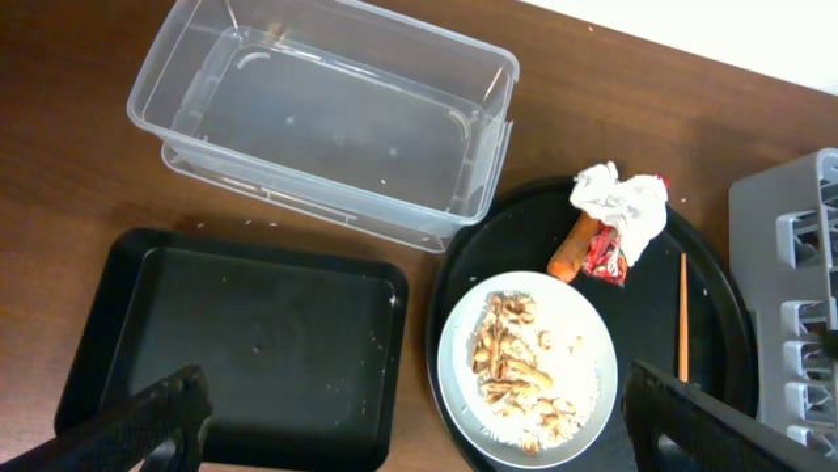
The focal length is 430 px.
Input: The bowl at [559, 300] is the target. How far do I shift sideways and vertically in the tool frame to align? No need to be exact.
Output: It's 148 millimeters right and 186 millimeters down.
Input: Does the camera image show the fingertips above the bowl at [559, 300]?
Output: No.
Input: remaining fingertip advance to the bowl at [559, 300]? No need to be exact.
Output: About 304 millimeters, forward only.
